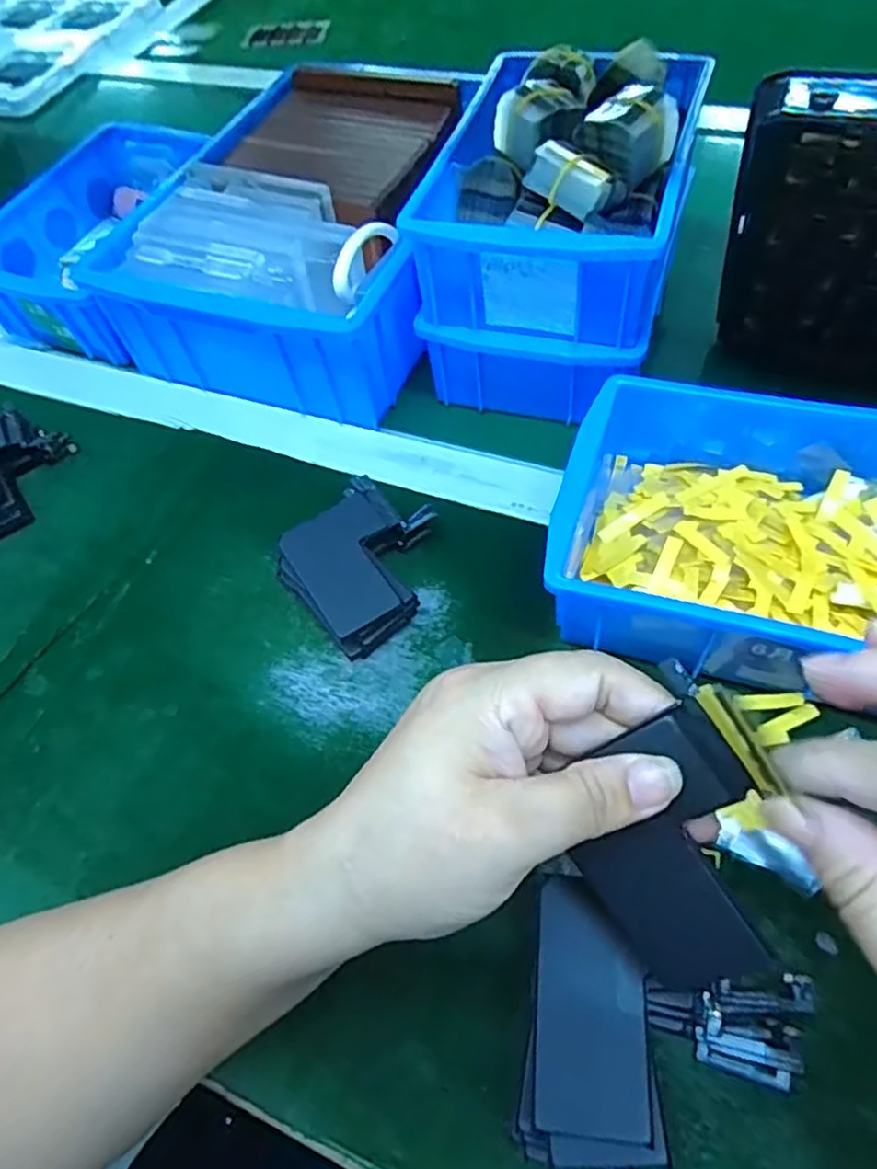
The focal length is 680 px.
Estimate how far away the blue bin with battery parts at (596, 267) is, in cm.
38.5
